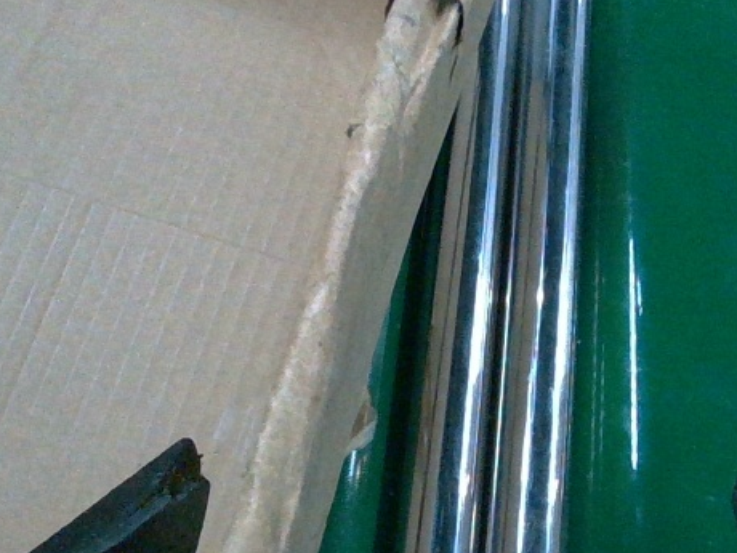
1. Work out how far the shiny chrome rail seen at (x=519, y=322) is from the camera's viewpoint. (Unit: inches)
It's roughly 11.2 in from the lens.
2. With a tolerance of 2 in, is the gripper pointed at the shiny chrome rail seen at (x=519, y=322)?
No
